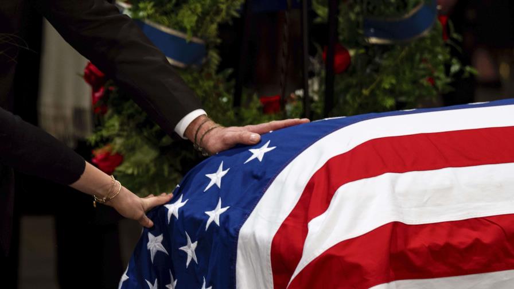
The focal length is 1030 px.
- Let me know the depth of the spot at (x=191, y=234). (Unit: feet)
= 6.0
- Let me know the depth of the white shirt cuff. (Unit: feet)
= 6.8
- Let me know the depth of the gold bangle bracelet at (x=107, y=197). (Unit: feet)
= 6.4
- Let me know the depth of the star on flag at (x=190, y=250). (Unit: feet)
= 6.0
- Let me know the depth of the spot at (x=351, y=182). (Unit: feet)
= 5.4
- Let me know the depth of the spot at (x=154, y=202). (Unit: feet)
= 6.5
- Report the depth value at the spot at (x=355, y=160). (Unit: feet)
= 5.5
